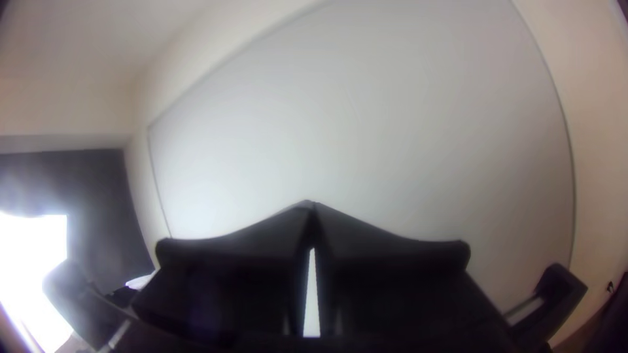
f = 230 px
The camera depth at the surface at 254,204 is 30.3 in.
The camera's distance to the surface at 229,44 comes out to 29.8 in.
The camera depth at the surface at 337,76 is 24.5 in.
